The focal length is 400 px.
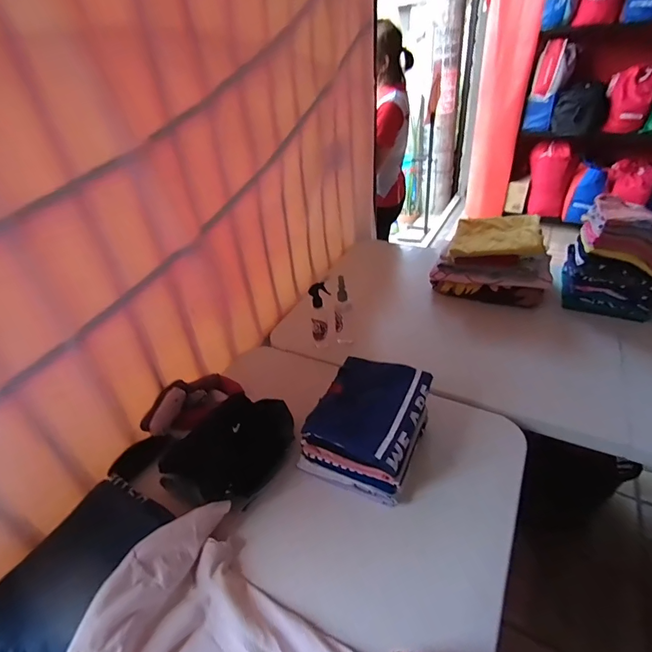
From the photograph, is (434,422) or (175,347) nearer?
(434,422)

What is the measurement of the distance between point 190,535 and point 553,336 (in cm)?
102.0

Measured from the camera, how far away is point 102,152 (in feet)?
2.207

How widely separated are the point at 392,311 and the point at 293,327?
80.3 cm

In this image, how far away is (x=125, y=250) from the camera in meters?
0.745

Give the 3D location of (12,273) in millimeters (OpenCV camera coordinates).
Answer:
(-467, -78, 593)

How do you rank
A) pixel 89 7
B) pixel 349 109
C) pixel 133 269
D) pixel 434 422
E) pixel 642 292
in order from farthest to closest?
pixel 349 109, pixel 642 292, pixel 434 422, pixel 133 269, pixel 89 7

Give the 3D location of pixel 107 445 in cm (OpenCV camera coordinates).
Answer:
(-45.1, 24.6, 81.9)

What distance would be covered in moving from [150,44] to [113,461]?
2.642 feet

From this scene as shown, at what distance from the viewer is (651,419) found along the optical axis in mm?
907

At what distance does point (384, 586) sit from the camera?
772mm

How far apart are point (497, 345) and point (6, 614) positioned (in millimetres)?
1212

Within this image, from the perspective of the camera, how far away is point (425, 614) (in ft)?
2.445

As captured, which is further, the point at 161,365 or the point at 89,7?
the point at 161,365

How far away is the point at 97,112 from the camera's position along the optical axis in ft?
2.137

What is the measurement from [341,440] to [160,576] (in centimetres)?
35.8

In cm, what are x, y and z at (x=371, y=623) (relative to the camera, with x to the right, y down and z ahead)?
(8.5, 55.3, 73.9)

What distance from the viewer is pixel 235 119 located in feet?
3.068

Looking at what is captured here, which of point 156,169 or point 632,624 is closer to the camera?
point 156,169

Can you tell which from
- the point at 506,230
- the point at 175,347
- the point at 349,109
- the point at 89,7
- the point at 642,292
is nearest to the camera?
the point at 89,7

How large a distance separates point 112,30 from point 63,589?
0.898m

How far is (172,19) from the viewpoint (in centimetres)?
72.9

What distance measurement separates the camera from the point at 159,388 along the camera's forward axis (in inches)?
36.08
